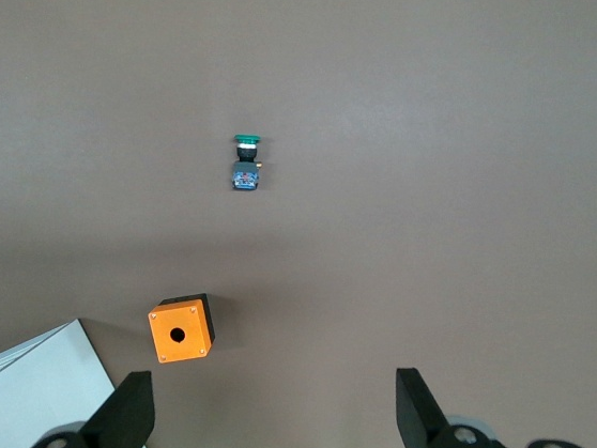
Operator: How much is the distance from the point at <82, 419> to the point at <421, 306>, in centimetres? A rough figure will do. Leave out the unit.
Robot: 52
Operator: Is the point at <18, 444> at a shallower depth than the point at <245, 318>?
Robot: Yes
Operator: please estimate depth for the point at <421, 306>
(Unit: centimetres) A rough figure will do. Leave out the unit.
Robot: 65
